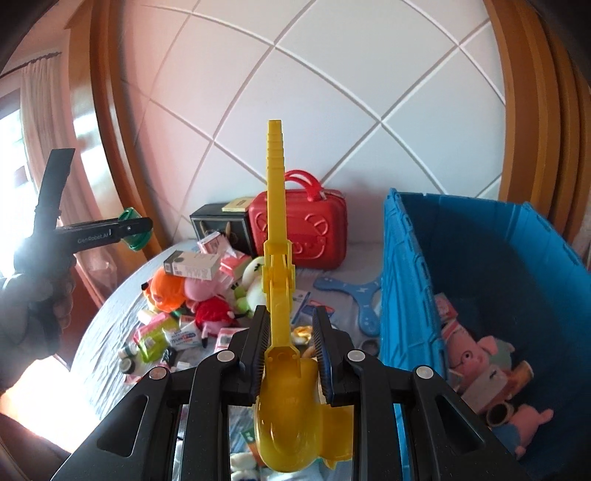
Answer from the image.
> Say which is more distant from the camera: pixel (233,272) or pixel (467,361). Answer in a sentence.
Of pixel (233,272) and pixel (467,361), the more distant from the viewpoint is pixel (233,272).
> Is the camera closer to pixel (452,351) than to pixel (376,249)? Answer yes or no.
Yes
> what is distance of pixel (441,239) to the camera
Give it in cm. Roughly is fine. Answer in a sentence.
The estimated depth of pixel (441,239) from the camera is 46 centimeters.
